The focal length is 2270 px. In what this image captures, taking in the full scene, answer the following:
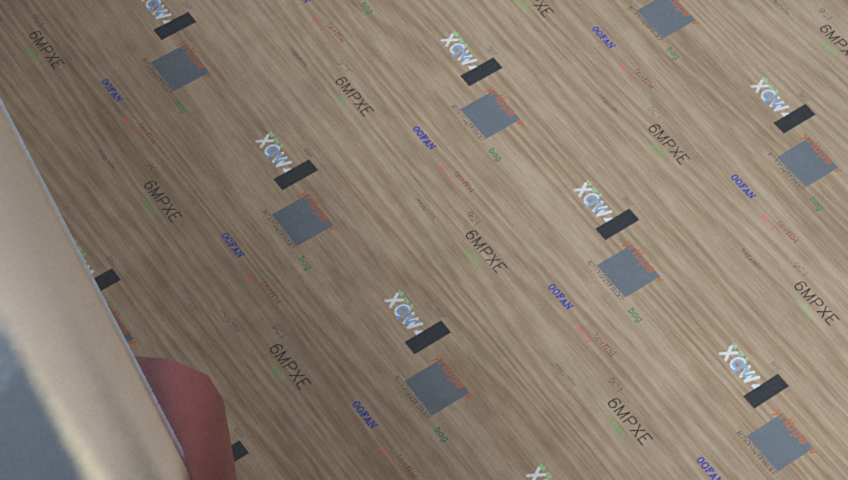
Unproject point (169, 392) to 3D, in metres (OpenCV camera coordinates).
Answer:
(-0.100, 0.060, 0.887)

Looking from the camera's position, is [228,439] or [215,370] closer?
[228,439]

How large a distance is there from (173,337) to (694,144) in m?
0.470

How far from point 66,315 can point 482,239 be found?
45.50 inches

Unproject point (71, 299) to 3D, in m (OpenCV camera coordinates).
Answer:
(-0.112, 0.019, 0.720)

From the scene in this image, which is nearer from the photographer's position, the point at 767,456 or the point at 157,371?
the point at 157,371

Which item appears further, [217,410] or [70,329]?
[217,410]

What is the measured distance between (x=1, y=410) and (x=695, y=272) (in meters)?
1.180

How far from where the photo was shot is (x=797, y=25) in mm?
1990

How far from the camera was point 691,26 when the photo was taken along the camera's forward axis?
1987 mm

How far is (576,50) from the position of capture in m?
1.970

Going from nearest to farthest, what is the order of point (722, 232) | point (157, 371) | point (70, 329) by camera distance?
point (70, 329)
point (157, 371)
point (722, 232)

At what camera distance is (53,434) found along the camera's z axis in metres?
0.748

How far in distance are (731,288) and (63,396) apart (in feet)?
3.814

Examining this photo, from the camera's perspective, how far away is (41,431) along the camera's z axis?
743mm

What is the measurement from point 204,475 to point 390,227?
995mm

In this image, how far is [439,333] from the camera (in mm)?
1811

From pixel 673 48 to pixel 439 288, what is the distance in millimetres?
322

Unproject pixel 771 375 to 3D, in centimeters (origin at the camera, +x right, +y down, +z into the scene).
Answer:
(27.5, 10.7, 179.6)

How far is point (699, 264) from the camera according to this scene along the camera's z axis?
185.2 cm

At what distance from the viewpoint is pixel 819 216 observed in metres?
1.880

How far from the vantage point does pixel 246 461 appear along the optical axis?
68.71 inches

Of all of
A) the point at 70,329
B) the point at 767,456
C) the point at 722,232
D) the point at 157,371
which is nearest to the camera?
the point at 70,329
